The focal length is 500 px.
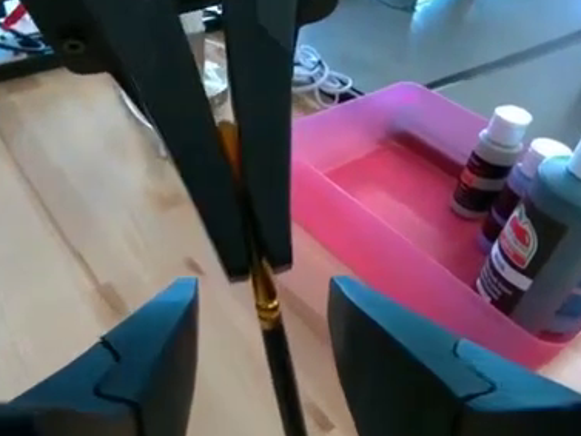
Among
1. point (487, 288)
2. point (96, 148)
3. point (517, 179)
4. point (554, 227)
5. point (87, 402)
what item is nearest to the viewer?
point (87, 402)

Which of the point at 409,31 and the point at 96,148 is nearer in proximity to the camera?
the point at 96,148

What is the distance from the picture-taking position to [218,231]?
84 mm

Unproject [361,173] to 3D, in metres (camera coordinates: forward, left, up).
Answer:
(0.499, -0.067, 0.044)

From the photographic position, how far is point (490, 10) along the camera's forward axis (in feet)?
11.22

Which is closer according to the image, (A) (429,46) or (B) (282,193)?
(B) (282,193)

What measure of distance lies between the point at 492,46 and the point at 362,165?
9.321 feet

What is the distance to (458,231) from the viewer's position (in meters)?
0.45

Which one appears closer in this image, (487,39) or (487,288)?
(487,288)

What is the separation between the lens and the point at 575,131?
236.7cm

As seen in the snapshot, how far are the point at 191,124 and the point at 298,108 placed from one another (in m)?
0.50

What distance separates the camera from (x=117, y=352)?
68mm

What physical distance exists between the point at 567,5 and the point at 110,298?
403.6cm

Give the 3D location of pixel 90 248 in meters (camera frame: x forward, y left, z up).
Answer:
(0.381, 0.159, -0.024)

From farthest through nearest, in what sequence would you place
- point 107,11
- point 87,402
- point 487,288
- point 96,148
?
point 96,148 → point 487,288 → point 107,11 → point 87,402

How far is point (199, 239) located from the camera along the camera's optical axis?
40.5cm

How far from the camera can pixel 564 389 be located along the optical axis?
0.07 meters

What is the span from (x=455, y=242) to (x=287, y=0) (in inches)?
15.13

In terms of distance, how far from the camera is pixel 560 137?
231.0 centimetres

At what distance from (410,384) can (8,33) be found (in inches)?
26.15

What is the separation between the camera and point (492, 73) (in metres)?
2.73

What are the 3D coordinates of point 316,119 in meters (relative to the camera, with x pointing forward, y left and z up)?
(0.444, -0.021, 0.086)

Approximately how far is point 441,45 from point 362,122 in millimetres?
2696
